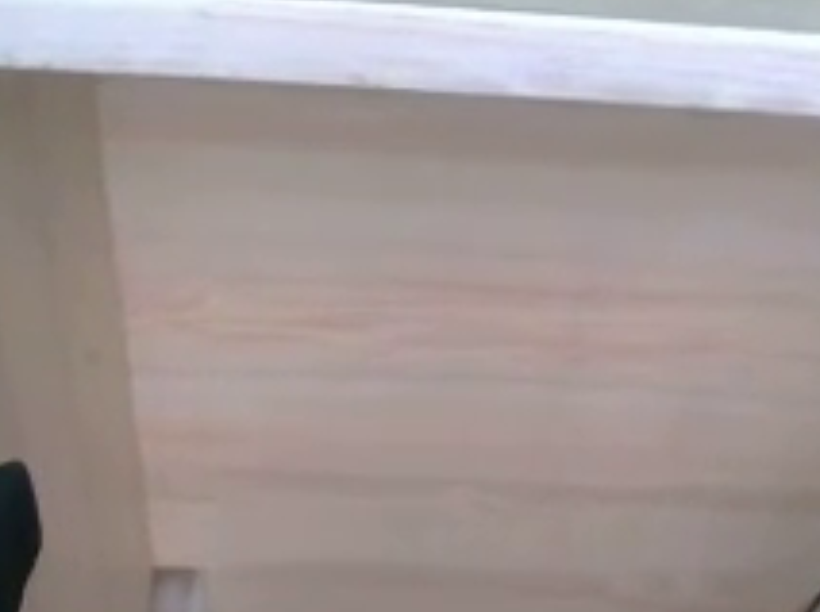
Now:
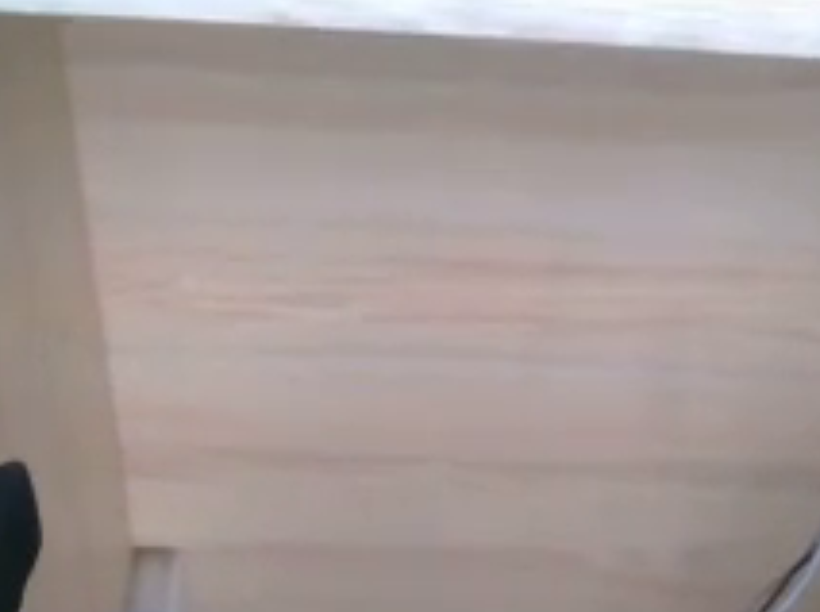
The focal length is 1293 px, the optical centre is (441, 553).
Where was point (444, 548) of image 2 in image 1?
[469, 572]
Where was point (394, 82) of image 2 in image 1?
[429, 105]
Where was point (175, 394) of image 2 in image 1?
[199, 416]
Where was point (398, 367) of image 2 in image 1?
[426, 391]
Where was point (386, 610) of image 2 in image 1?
out of view
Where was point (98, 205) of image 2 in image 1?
[125, 227]
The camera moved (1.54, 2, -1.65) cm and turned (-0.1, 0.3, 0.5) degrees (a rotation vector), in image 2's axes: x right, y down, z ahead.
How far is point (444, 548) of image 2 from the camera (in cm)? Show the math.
In image 1: (469, 572)
Lens distortion: small
Without the rotation = (469, 572) rotated by (0.1, -0.3, -0.5) degrees = (462, 570)
Shift in y = 570 - 548 = 22 px
Pixels from centre = 570 - 553 = 17 px
Depth = (focal length * move down - pixels from centre * move ahead) / shift = (1293 * 2 - 17 * (-1.65)) / 22 = (2586 - (-28.05)) / 22 = 2614.05 / 22 = 118.8 cm
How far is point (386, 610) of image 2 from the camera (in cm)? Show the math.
In image 1: out of view, so can't triangulate
Estimated depth: about 123.0 cm
